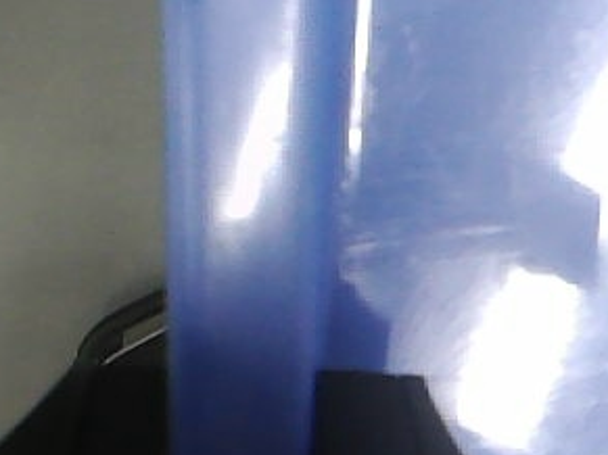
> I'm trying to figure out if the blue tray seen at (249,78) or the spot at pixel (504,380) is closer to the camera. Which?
the blue tray seen at (249,78)
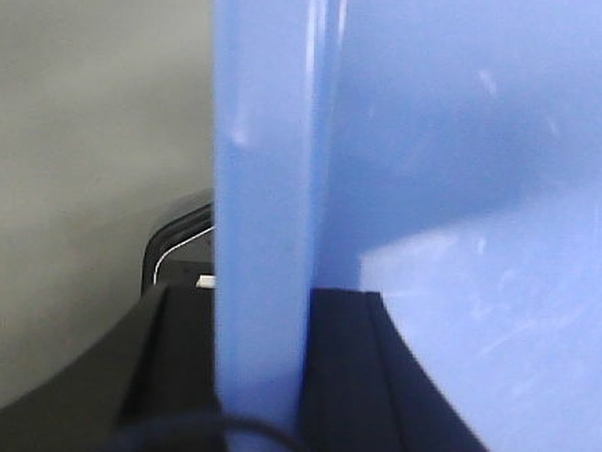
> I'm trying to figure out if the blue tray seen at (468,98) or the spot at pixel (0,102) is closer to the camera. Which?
the blue tray seen at (468,98)
